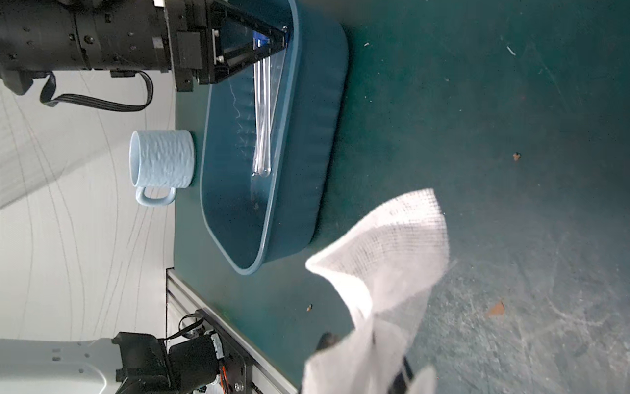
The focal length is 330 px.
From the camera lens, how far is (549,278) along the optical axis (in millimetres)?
170

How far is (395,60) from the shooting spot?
24.7cm

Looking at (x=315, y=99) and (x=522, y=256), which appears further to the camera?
(x=315, y=99)

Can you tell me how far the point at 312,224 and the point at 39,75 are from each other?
23.2 cm

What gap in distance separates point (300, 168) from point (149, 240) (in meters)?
0.590

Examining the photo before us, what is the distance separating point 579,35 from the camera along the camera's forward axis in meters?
0.150

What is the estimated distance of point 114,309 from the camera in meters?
0.746

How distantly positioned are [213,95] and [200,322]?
344mm

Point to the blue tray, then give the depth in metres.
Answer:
(308, 132), 0.275 metres

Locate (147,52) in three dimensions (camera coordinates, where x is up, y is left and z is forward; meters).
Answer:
(0.100, 0.121, 0.248)

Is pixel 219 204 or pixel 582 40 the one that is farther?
pixel 219 204

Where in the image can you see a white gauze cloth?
[384,244]

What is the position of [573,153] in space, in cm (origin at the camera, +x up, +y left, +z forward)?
(2.1, -13.5, 15.7)

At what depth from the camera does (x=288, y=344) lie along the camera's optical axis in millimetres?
385

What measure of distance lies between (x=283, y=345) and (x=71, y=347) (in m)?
0.230

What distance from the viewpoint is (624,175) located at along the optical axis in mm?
141

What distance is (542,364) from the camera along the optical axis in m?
0.176

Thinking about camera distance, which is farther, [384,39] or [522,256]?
[384,39]

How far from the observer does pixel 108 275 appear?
73.0cm
